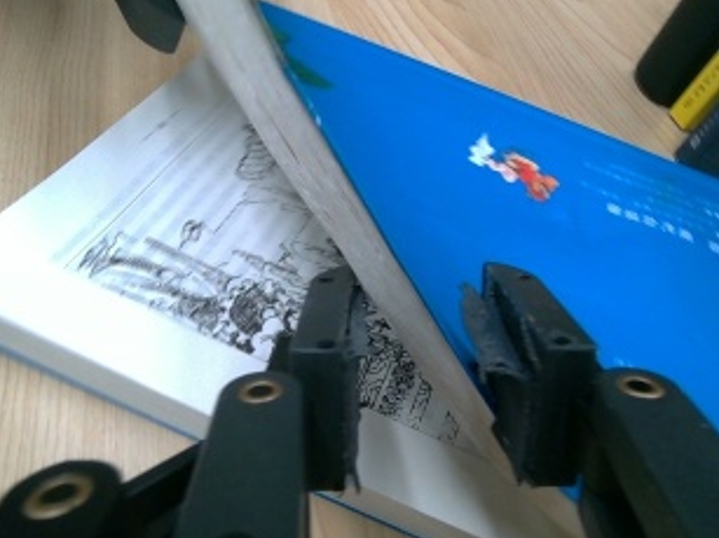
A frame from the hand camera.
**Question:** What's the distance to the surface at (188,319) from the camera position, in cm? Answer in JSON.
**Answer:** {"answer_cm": 13.7}

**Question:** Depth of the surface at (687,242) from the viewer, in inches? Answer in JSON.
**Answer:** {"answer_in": 7.0}

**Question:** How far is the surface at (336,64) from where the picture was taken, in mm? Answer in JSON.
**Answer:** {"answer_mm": 206}

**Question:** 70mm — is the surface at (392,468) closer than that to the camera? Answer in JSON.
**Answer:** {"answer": false}

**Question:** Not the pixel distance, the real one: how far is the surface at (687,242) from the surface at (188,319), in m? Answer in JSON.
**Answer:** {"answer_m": 0.170}

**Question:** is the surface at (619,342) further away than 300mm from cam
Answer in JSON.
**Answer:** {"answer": false}

